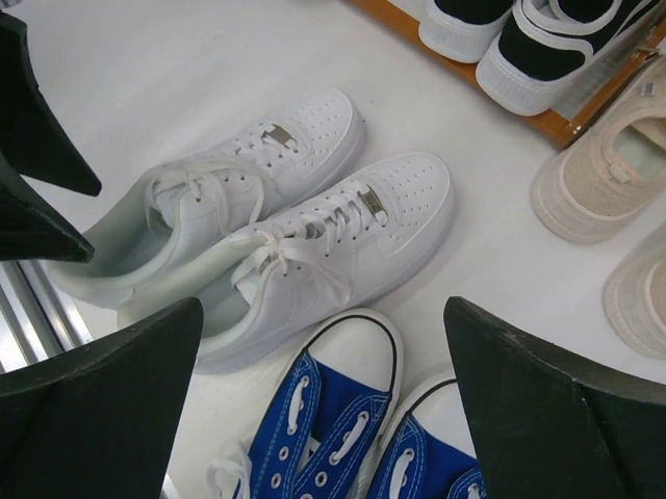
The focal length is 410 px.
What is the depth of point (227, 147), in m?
0.324
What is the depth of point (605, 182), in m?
0.298
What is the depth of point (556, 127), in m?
0.366
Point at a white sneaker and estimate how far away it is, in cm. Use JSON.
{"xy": [340, 250], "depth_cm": 29.9}
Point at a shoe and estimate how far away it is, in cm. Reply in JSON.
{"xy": [190, 202], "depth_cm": 28.5}
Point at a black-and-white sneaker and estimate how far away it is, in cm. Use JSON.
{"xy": [552, 41], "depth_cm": 30.5}
